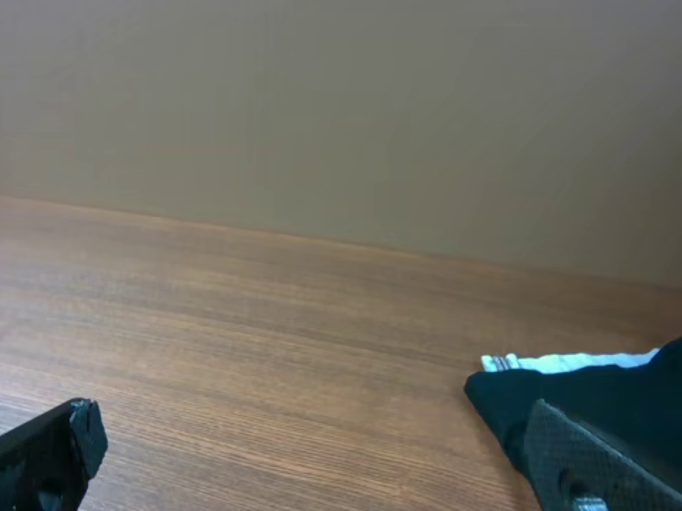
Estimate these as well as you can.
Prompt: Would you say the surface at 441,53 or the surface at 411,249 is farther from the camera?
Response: the surface at 411,249

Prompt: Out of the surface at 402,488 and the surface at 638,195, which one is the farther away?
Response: the surface at 638,195

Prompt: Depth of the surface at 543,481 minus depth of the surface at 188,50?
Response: -47 cm

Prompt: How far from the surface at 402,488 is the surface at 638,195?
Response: 46 cm

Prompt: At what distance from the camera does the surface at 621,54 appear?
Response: 49 cm

